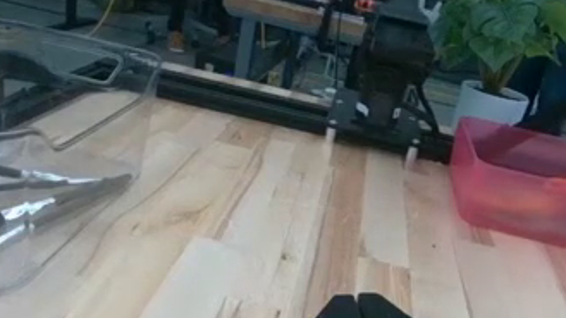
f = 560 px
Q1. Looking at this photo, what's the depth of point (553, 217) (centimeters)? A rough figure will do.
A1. 56cm

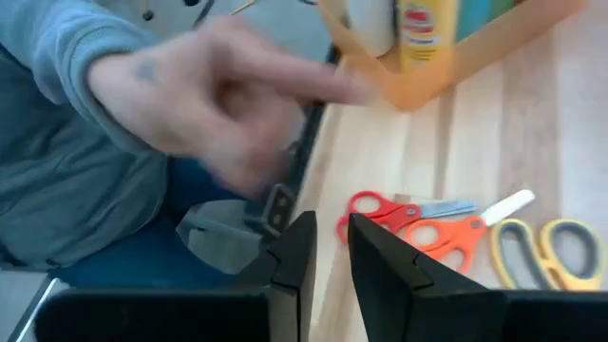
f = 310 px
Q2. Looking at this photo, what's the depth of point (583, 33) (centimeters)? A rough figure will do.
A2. 32cm

